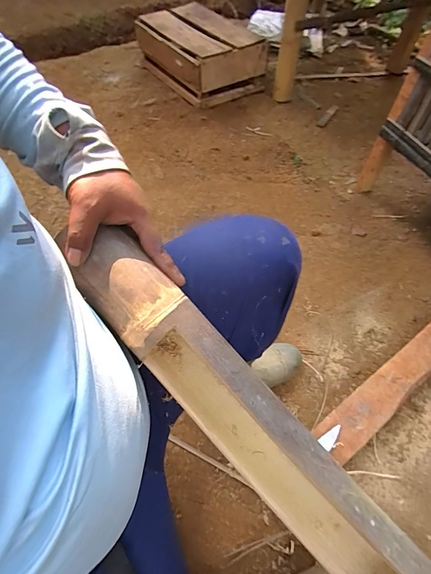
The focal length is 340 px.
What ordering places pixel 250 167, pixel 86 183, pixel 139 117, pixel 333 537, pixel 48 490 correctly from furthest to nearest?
pixel 139 117, pixel 250 167, pixel 333 537, pixel 86 183, pixel 48 490

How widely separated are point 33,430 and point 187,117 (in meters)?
1.499

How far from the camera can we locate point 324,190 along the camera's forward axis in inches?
47.53

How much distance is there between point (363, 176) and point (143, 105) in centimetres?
98.0

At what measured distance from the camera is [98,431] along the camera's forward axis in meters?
0.268

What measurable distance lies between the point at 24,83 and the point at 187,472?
0.716 metres

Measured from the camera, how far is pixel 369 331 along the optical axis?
0.897 metres

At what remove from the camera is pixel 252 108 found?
1.482m

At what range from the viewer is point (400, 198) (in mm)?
1212

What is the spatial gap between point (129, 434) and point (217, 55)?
1.536 metres

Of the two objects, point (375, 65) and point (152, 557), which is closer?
point (152, 557)

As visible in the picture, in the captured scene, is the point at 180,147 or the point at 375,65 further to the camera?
the point at 375,65

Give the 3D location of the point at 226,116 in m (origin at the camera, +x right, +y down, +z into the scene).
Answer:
(0.049, -0.745, 1.502)

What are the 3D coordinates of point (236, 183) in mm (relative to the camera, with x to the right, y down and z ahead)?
(74, -365, 1210)

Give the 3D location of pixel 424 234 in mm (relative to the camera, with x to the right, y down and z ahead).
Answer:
(669, -167, 1099)

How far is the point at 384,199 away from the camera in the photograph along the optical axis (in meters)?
1.213

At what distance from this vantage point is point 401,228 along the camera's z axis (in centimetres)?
110.5

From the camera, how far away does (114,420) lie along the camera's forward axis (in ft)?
0.942

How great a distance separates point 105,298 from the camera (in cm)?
33.4

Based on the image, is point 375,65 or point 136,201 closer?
point 136,201

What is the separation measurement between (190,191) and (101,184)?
88.1 centimetres

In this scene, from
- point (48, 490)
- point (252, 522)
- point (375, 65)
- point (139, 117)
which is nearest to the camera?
point (48, 490)

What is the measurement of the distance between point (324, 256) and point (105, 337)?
84.8 centimetres
